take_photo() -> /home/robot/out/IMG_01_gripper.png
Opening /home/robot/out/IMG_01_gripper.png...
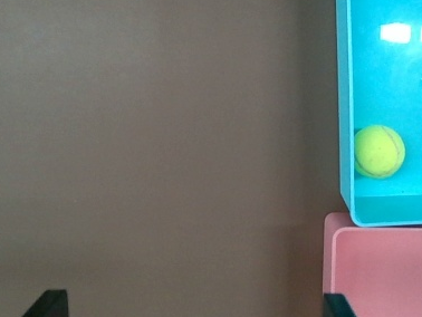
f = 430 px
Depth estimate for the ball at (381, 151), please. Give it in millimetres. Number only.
513
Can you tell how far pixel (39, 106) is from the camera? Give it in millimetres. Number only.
592
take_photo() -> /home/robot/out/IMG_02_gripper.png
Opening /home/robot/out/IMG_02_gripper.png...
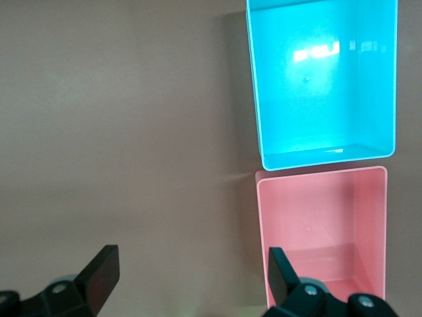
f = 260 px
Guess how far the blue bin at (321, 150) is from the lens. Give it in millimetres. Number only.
546
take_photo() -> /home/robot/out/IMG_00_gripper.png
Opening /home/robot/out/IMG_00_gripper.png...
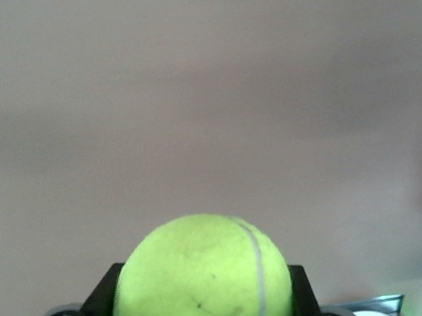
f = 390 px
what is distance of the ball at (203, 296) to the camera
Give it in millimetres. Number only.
117
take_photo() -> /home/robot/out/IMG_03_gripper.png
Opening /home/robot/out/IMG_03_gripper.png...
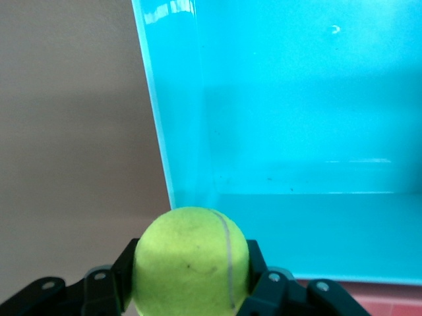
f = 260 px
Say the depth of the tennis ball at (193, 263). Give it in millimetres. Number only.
112
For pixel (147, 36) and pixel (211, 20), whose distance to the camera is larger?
pixel (211, 20)
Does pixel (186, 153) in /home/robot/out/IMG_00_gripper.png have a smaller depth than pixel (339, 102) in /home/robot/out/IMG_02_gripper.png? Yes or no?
Yes
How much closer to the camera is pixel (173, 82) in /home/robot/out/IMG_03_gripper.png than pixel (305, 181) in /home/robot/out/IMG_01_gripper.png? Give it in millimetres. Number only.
399
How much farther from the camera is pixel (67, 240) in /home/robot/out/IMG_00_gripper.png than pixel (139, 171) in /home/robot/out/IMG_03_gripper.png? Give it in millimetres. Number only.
168
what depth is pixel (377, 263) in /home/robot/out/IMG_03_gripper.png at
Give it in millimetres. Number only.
179
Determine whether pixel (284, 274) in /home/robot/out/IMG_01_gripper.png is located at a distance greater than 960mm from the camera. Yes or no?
No
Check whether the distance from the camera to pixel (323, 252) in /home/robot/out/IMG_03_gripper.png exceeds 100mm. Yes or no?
Yes
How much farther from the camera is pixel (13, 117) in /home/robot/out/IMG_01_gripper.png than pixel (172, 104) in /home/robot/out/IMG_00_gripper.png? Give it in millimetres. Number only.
240
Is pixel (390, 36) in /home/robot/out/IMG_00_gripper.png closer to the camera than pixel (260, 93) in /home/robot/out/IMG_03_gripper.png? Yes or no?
No
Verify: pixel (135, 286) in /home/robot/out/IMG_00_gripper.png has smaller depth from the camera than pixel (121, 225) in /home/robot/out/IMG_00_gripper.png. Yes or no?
Yes
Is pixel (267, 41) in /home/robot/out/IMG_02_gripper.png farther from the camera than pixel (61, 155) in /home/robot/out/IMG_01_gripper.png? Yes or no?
No
